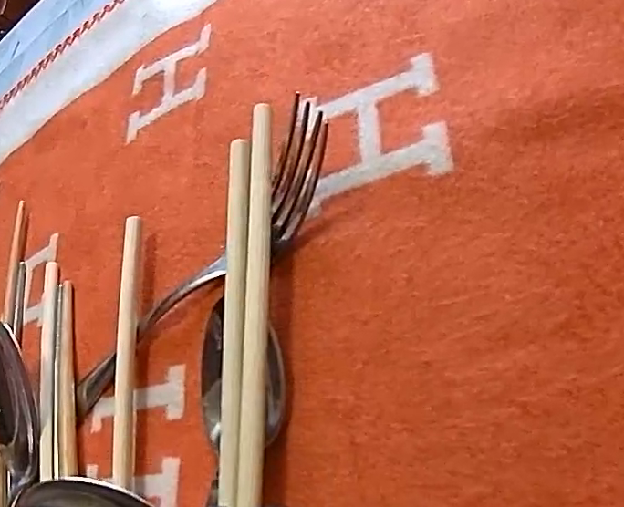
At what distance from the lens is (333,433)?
127mm

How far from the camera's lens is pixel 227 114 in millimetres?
194

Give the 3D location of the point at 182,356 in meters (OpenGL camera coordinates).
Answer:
(-0.039, -0.031, -0.163)

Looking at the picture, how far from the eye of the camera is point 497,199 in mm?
128

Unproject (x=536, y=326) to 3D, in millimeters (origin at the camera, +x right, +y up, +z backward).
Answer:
(48, -14, -112)

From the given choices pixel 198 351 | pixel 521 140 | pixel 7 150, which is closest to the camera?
pixel 521 140

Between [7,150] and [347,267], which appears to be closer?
[347,267]

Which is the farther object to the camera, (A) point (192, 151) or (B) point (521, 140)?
(A) point (192, 151)

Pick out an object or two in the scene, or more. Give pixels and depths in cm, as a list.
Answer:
- red-striped pale wooden chopsticks [247, 335]: 13.3 cm

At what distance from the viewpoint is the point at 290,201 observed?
155mm

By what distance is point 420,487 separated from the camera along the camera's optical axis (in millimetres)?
111

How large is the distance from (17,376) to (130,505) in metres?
0.085

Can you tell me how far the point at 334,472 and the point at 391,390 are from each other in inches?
0.93

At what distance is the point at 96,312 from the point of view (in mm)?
196

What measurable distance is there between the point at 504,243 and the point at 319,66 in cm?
9.0

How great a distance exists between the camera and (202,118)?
0.202m

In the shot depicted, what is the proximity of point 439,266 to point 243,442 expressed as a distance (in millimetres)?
62

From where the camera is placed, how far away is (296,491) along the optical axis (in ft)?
0.412
